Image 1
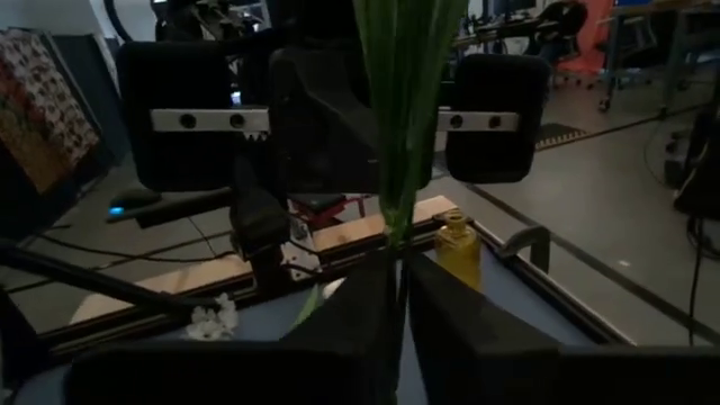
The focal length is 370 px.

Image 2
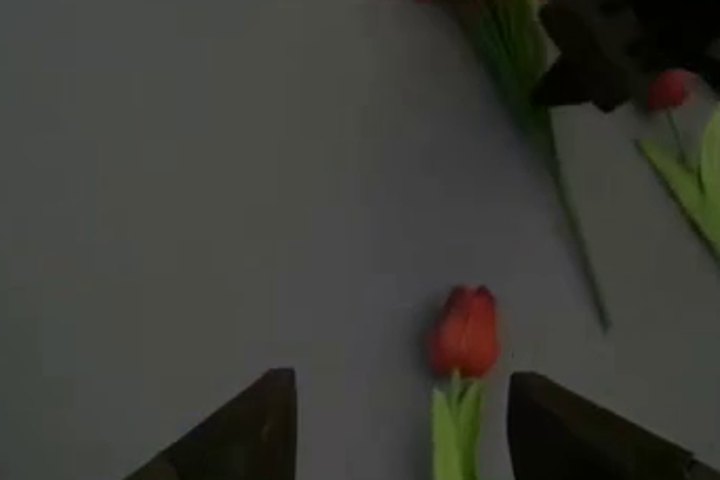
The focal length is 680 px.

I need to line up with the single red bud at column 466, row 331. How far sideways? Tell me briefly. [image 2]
Something like 4.3 cm to the right.
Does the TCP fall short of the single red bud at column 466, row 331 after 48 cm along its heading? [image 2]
No
